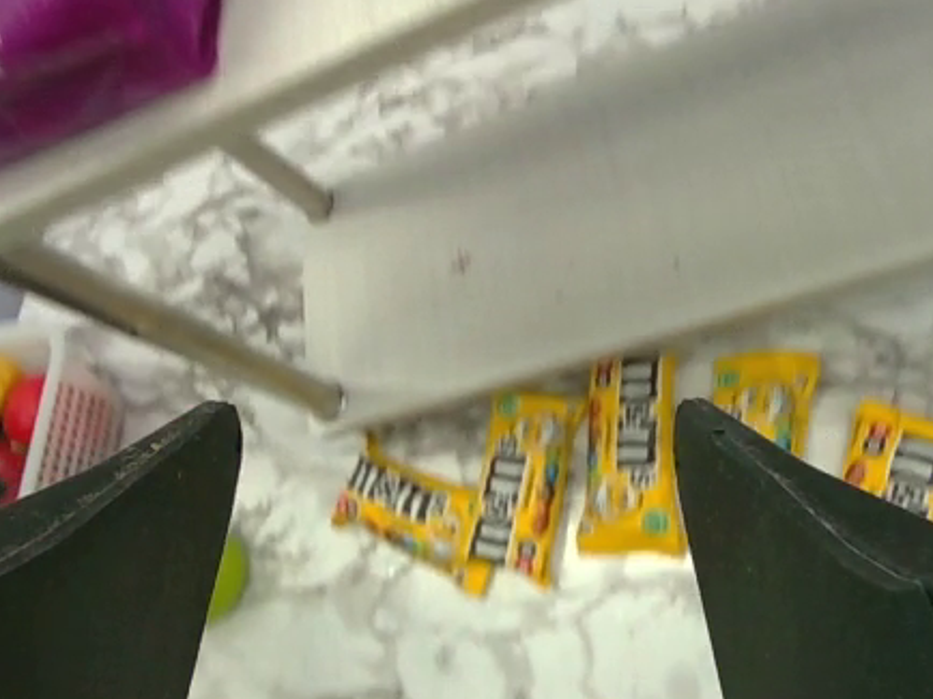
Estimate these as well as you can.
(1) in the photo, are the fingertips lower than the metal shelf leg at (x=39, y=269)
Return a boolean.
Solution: True.
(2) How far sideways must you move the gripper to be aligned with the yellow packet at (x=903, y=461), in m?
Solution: Around 0.228 m right.
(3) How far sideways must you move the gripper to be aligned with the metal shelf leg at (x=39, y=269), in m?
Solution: Around 0.194 m left.
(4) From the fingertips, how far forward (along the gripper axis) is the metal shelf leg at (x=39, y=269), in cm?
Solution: About 17.5 cm.
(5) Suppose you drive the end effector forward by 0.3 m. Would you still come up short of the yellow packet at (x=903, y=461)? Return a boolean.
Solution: false
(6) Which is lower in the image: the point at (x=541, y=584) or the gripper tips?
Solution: In the image, the point at (x=541, y=584) appears lower than the gripper tips.
